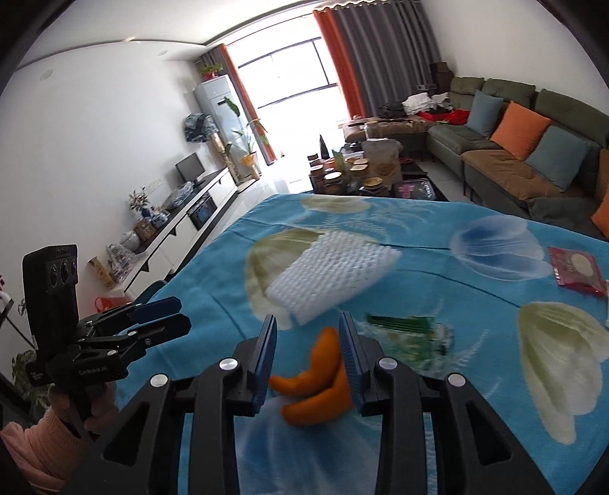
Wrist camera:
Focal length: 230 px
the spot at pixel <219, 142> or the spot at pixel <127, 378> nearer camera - The spot at pixel <127, 378>
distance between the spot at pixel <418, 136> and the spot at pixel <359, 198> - 6.7 feet
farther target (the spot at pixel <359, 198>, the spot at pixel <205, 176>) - The spot at pixel <205, 176>
